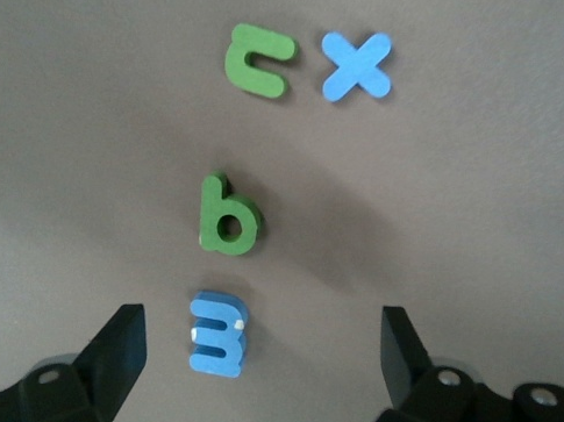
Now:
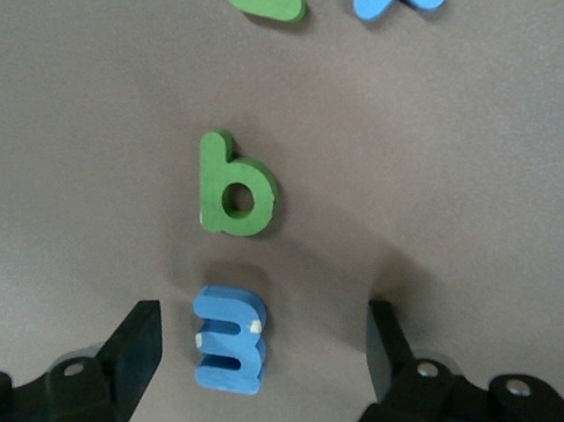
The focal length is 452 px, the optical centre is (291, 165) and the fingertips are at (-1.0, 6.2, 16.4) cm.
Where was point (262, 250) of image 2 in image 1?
[247, 265]
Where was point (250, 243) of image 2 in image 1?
[238, 260]
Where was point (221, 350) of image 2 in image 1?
[211, 342]
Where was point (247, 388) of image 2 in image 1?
[230, 372]
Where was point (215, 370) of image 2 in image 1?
[205, 357]
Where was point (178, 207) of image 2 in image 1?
[182, 230]
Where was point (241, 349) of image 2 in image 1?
[227, 341]
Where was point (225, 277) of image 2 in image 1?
[217, 284]
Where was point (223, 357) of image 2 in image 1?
[212, 347]
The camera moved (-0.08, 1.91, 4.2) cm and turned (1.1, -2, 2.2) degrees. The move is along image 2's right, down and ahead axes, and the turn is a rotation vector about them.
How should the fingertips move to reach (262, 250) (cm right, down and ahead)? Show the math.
Match in image 1: (247, 265)
Lens distortion: small
Corrected for the turn = (247, 265) rotated by (-1.1, 2, -2.2) degrees = (267, 275)
Parallax in y = 275 - 250 = 25 px
Pixels from centre = 275 - 165 = 110 px
Depth = (focal length * move down - pixels from centre * move ahead) / parallax = (452 * 1.91 - 110 * 4.2) / 25 = (863.32 - 462) / 25 = 401.32 / 25 = 16.1 cm
Right of the camera = (x - centre x) * depth / focal length = (262 - 291) * 16.1 / 452 = -1.0 cm
Down from the camera = (y - centre y) * depth / focal length = (250 - 165) * 16.1 / 452 = 3.0 cm
From the fingertips = (right, down, depth) - fingertips = (-1.0, 3.0, 16.1) - (-1.0, 6.2, 16.4) = (0.0, -3.2, -0.3) cm
Would closing now pinch that exact spot? no
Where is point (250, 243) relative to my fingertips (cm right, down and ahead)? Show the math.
Match in image 1: (238, 260)
Lens distortion: small
Corrected for the turn = (238, 260) rotated by (-1.1, 2, -2.2) degrees = (258, 270)
Parallax in y = 270 - 243 = 27 px
Pixels from centre = 270 - 165 = 105 px
Depth = (focal length * move down - pixels from centre * move ahead) / parallax = (452 * 1.91 - 105 * 4.2) / 27 = (863.32 - 441) / 27 = 422.32 / 27 = 15.6 cm
Right of the camera = (x - centre x) * depth / focal length = (250 - 291) * 15.6 / 452 = -1.4 cm
Down from the camera = (y - centre y) * depth / focal length = (243 - 165) * 15.6 / 452 = 2.7 cm
From the fingertips = (right, down, depth) - fingertips = (-1.4, 2.7, 15.6) - (-1.0, 6.2, 16.4) = (-0.4, -3.5, -0.8) cm
Would closing now pinch that exact spot? no
